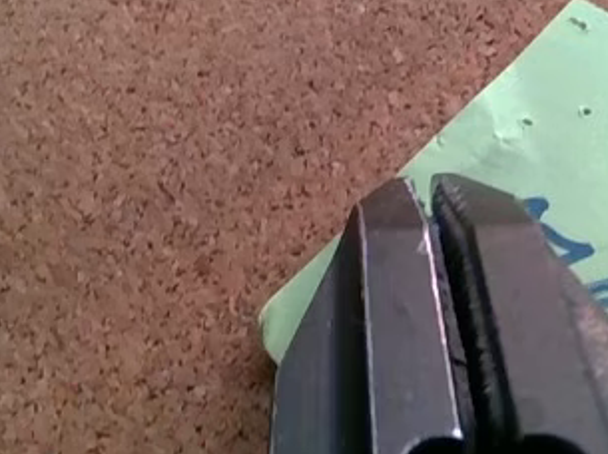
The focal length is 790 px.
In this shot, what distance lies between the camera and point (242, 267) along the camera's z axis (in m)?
0.110

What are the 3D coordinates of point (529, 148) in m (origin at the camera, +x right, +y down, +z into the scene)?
(0.032, -0.011, 0.109)

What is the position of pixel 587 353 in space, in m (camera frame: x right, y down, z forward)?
(0.024, 0.010, 0.066)

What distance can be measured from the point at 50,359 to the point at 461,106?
69 mm

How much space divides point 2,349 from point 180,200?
0.104 feet

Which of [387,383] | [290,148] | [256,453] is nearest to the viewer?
[387,383]

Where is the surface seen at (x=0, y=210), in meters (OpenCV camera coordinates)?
(-0.046, -0.003, 0.120)

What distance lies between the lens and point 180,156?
0.396 ft

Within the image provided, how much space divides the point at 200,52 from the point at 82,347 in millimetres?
52

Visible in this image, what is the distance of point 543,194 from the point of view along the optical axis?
106 millimetres

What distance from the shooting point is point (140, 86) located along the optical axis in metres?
0.129

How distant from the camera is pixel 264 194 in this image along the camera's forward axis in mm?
116

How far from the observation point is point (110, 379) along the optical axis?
0.343 ft

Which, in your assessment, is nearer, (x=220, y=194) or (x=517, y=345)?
(x=517, y=345)

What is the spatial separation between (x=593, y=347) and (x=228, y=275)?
5.6 centimetres

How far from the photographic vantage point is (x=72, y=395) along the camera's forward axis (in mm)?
104

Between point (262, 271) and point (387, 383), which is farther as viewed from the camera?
point (262, 271)

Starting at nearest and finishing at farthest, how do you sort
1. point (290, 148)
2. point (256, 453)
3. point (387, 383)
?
1. point (387, 383)
2. point (256, 453)
3. point (290, 148)

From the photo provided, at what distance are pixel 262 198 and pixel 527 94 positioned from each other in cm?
4.3

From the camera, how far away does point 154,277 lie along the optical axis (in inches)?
4.37

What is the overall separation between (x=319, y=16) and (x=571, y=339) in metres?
0.081

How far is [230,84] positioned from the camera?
127 millimetres

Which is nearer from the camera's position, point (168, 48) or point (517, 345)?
point (517, 345)
